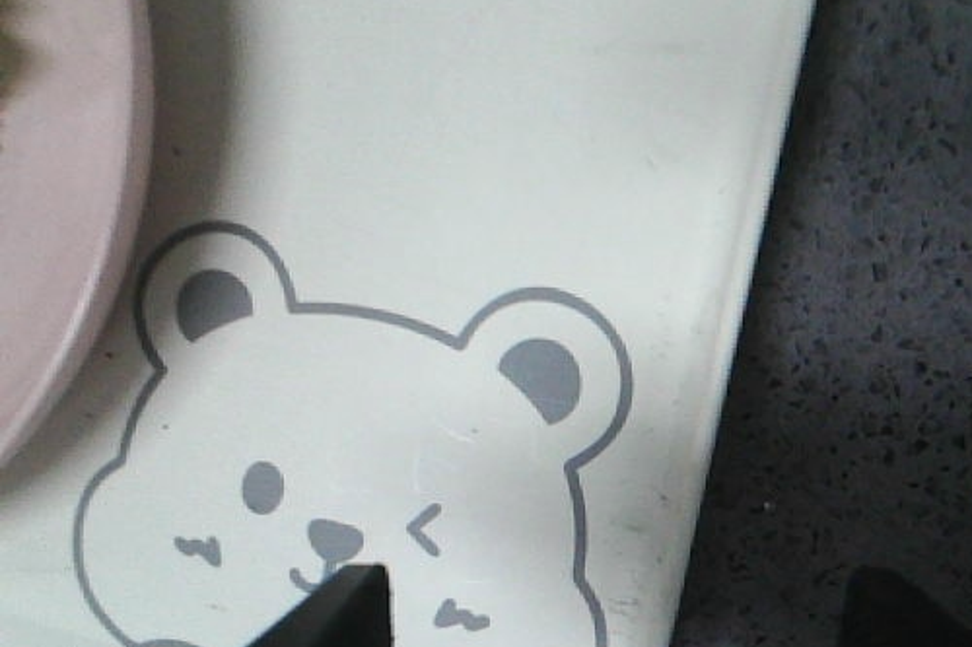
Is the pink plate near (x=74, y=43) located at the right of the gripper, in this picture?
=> no
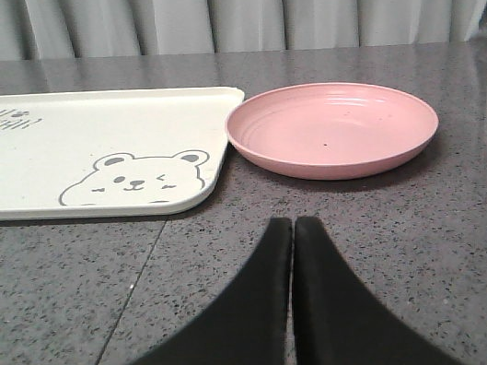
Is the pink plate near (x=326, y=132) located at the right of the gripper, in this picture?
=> yes
